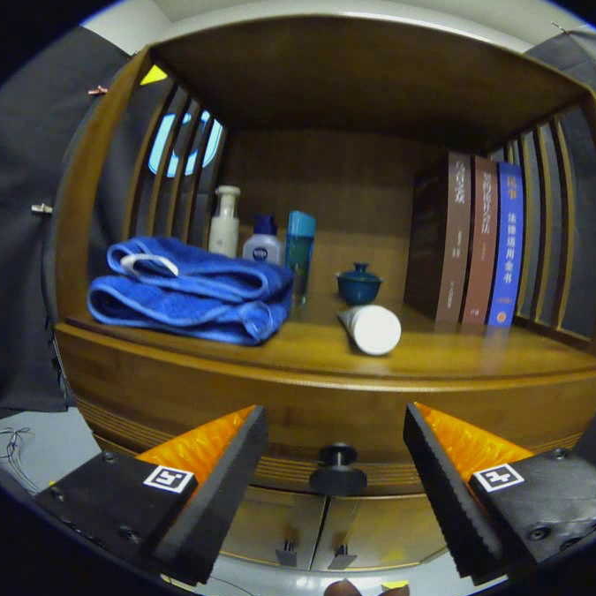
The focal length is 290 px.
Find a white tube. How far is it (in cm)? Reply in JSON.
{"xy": [369, 320], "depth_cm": 21.8}
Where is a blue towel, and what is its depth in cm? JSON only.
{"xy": [180, 294], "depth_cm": 20.5}
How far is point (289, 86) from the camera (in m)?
0.31
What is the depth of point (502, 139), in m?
0.39
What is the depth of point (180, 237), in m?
0.40
